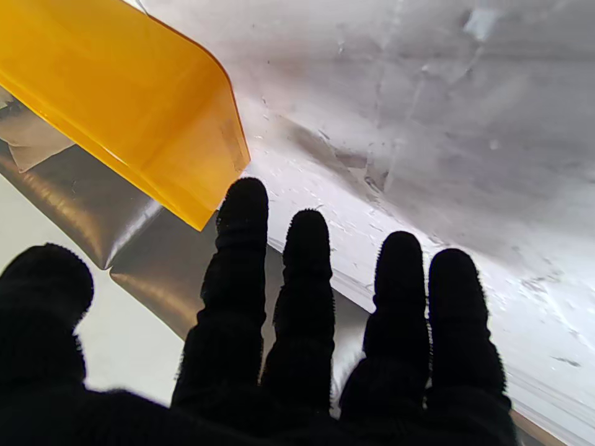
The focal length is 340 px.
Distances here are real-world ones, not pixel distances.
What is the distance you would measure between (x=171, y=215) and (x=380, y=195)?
0.46 meters

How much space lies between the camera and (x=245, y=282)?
0.340 ft

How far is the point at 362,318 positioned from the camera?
48.2 centimetres

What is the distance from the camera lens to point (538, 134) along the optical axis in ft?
0.28

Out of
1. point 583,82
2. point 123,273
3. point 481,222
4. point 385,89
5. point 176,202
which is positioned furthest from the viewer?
point 123,273

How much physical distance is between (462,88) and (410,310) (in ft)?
0.23

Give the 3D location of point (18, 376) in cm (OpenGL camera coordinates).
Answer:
(-5.0, -2.8, -5.8)

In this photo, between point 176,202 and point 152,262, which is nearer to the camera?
point 176,202

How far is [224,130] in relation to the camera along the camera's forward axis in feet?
0.58

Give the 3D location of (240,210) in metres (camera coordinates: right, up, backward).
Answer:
(-0.018, 0.004, -0.109)

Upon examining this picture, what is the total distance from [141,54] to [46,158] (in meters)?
0.61

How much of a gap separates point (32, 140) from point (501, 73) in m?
0.78

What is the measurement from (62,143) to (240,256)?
68.3 centimetres

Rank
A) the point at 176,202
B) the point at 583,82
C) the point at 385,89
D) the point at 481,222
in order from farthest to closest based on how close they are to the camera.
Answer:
the point at 176,202 > the point at 481,222 > the point at 385,89 > the point at 583,82

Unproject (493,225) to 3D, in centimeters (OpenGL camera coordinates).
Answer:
(7.2, -0.1, -12.8)

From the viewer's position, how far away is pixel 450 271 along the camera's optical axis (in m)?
0.12

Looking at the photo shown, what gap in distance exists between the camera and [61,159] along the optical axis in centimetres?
60.3

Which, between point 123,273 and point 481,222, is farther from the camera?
point 123,273

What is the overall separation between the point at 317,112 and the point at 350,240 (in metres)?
0.13

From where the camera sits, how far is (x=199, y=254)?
51.7cm

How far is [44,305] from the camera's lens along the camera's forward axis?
0.07 m

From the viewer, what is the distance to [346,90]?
0.12 m

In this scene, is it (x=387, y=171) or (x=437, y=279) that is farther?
(x=387, y=171)
